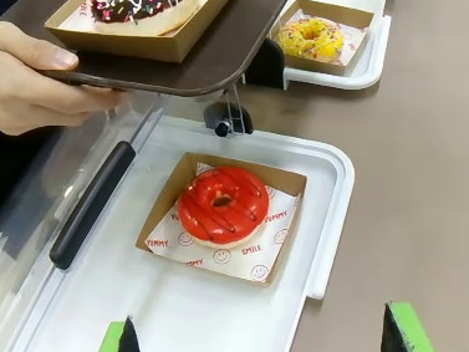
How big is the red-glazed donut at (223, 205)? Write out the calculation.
Physical size: about 9.2 cm
Opposite edges: (195, 237), (252, 173)
Size in the image = sqrt((252 - 195)^2 + (237 - 173)^2) = 86 px
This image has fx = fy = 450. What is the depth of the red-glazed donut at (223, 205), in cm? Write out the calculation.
Depth = focal length * physical size / size in the image = 450 * 9.2 / 86 = 48.1 cm
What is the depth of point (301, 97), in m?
0.589
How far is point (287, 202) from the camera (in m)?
0.477
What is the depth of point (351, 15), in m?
0.659
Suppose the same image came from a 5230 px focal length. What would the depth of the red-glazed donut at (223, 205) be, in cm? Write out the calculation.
Depth = focal length * physical size / size in the image = 5230 * 9.2 / 86 = 559.5 cm
